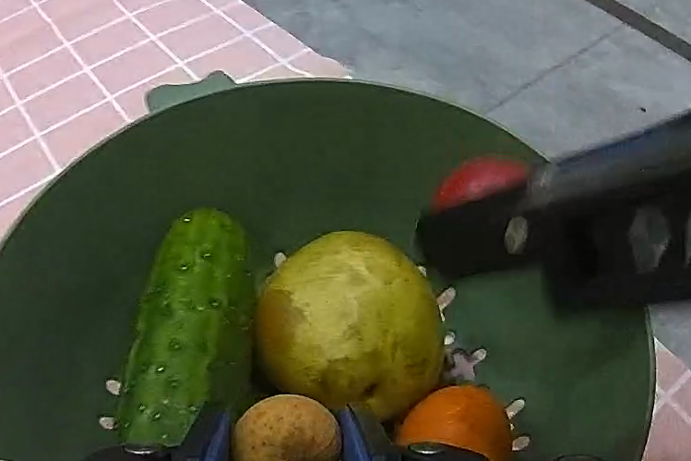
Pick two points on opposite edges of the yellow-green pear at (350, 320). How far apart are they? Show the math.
Actual size ≈ 6.0 cm
Edge pixels: (258, 301), (444, 341)
Apparent size = √((444 - 258)² + (341 - 301)²) = 190 px
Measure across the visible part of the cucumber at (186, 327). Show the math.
Actual size ≈ 3.6 cm
Edge pixels: (133, 325), (252, 330)
Apparent size = √((252 - 133)² + (330 - 325)²) = 119 px
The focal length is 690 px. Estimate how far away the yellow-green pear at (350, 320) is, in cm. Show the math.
Distance from the camera = focal length · actual size / apparent size = 690 · 6.0 / 190 = 21.8 cm
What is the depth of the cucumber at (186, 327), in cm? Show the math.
Distance from the camera = focal length · actual size / apparent size = 690 · 3.6 / 119 = 20.9 cm
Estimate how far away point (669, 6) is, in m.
1.100
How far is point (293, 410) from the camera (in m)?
0.143
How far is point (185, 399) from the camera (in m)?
0.172
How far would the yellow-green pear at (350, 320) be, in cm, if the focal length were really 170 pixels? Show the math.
Distance from the camera = focal length · actual size / apparent size = 170 · 6.0 / 190 = 5.4 cm
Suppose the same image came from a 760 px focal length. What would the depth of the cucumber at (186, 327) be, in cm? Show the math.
Distance from the camera = focal length · actual size / apparent size = 760 · 3.6 / 119 = 23.0 cm
